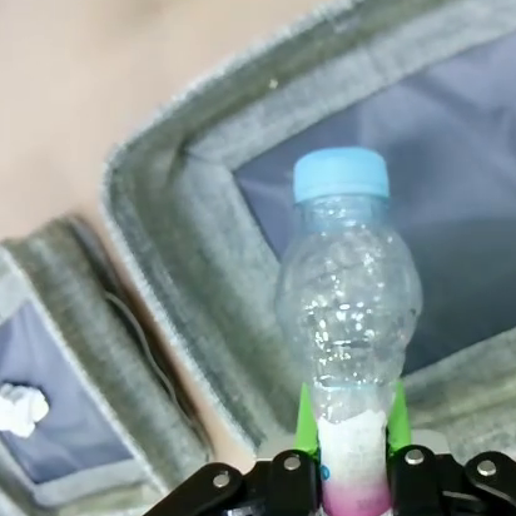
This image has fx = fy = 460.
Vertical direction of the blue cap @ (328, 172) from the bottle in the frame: up
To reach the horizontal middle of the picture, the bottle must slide left.
